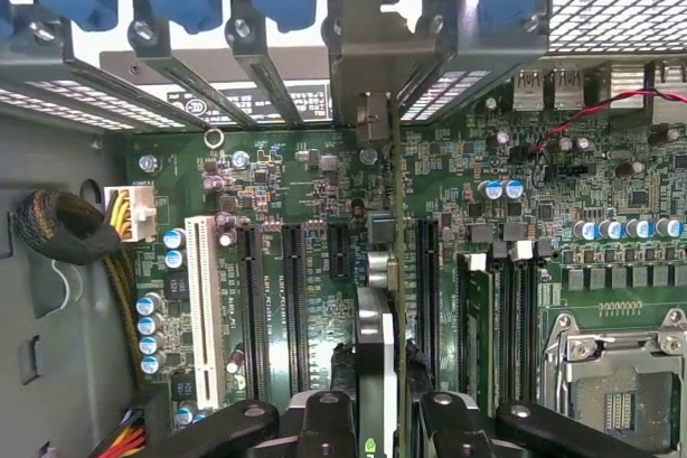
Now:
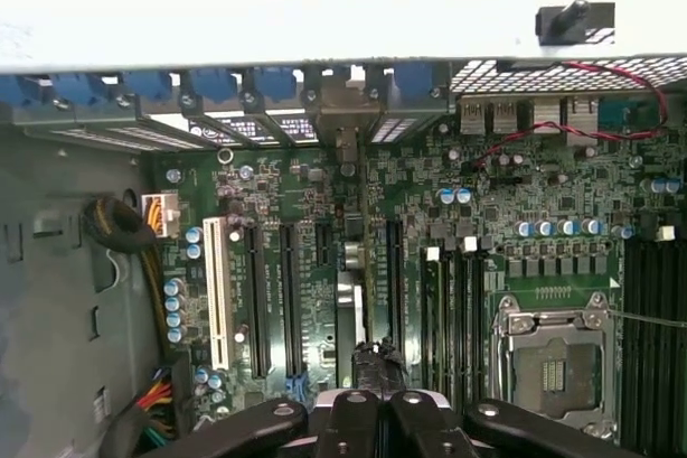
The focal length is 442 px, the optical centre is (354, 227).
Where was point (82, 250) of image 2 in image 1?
[14, 260]
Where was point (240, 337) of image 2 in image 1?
[232, 367]
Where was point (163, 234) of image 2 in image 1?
[133, 238]
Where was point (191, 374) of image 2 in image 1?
[172, 413]
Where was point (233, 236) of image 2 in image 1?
[223, 240]
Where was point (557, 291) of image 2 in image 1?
[625, 307]
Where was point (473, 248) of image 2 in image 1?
[528, 254]
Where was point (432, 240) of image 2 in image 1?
[472, 244]
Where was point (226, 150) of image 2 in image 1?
[215, 131]
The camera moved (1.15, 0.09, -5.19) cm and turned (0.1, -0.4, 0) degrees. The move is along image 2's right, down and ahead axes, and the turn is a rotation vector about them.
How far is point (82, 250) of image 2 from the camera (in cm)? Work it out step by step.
Same point in image 1: (14, 260)
Lens distortion: small
Corrected for the turn = (14, 260) rotated by (-0.1, 0.4, 0) degrees = (19, 261)
Parallax in x = 19 − 82 = -63 px
Pixels from centre = 19 − 354 = -335 px
Depth = (focal length × move right − pixels from centre × move ahead) / parallax = (442 × 1.15 − (-335) × (-5.19)) / (-63) = (508.3 − 1738.65) / (-63) = -1230.35 / (-63) = 19.5 cm
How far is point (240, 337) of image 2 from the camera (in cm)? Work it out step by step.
Same point in image 1: (232, 367)
Lens distortion: small
Corrected for the turn = (232, 367) rotated by (-0.1, 0.4, 0) degrees = (235, 368)
Parallax in y = 368 − 337 = 31 px
Pixels from centre = 368 − 227 = 141 px
Depth = (focal length × move down − pixels from centre × move ahead) / parallax = (442 × 0.09 − 141 × (-5.19)) / 31 = (39.78 − (-731.79)) / 31 = 771.57 / 31 = 24.9 cm
